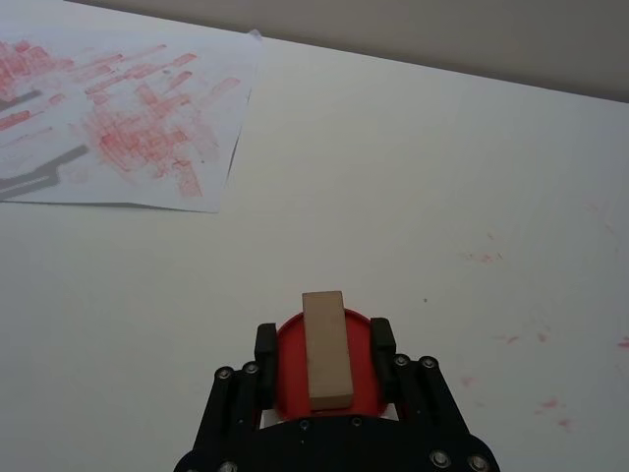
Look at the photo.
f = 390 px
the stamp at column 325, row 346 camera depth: 15.5 cm.
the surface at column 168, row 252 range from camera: 23.4 cm.
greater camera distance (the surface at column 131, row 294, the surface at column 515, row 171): The surface at column 515, row 171.
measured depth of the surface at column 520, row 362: 19.6 cm.
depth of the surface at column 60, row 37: 34.7 cm.
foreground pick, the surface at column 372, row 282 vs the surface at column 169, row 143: The surface at column 372, row 282.
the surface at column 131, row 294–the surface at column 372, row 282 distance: 13.8 cm.
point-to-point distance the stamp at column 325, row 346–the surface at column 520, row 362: 11.1 cm.
